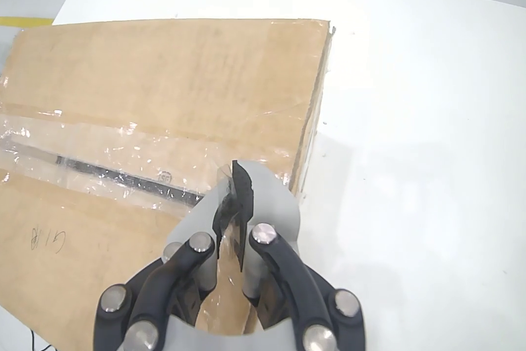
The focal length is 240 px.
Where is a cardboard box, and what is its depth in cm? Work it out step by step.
Position in the image: (150, 99)
Endpoints: (58, 348), (196, 19)
Size in the image = sqrt((196 - 58)**2 + (348 - 19)**2) = 357 px
Physical size ~ 24.9 cm
Depth = focal length * physical size / size in the image = 240 * 24.9 / 357 = 16.7 cm
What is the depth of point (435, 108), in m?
0.246
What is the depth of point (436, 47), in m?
0.255
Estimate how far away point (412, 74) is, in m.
0.260
